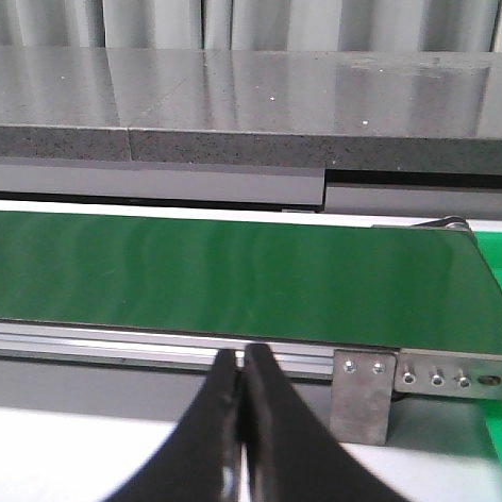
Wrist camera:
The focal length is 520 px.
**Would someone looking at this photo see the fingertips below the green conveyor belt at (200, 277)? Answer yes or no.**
yes

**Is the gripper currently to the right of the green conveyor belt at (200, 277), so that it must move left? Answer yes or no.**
yes

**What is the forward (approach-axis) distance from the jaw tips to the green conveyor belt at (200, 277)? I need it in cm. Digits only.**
22.9

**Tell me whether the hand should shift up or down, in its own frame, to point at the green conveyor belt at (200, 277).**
down

